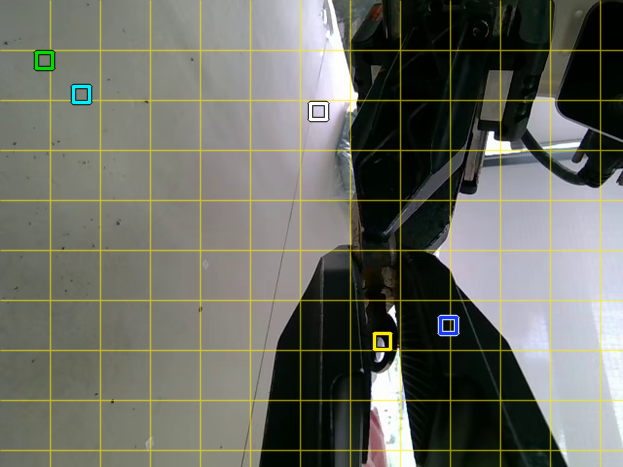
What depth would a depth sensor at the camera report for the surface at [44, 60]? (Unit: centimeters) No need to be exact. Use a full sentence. The distance from the camera to the surface at [44, 60] comes out to 16 centimetres.
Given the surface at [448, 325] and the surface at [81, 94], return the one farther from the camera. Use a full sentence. Between the surface at [448, 325] and the surface at [81, 94], the object deeper in the scene is the surface at [81, 94].
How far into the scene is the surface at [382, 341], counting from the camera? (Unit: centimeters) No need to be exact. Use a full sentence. Along the camera's viewing axis, the surface at [382, 341] is 9 centimetres out.
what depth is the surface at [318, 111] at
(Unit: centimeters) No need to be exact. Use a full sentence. The distance from the camera to the surface at [318, 111] comes out to 53 centimetres.
